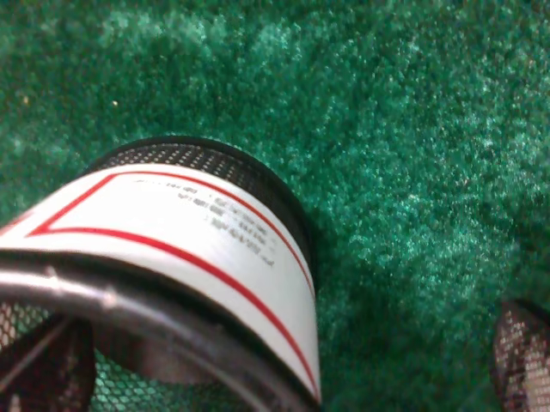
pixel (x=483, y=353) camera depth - 17.2 centimeters
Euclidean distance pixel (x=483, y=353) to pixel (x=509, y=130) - 7.3 centimeters
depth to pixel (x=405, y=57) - 14.4 centimeters
